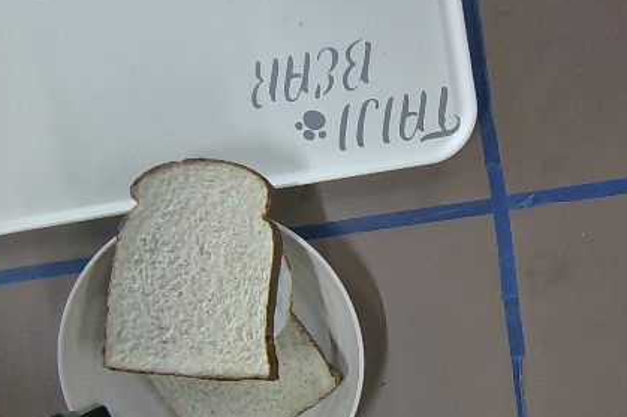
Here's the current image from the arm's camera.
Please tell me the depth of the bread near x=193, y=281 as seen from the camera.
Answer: about 42.8 centimeters
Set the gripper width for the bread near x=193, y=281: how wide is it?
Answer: about 10.8 centimeters
